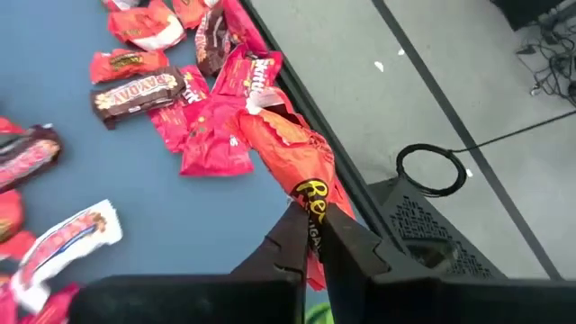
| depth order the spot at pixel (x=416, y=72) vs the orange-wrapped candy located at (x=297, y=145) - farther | The spot at pixel (x=416, y=72) |
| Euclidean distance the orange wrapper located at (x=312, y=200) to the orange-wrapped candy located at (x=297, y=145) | 2.0 centimetres |
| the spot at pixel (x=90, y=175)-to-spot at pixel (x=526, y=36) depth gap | 154.9 centimetres |
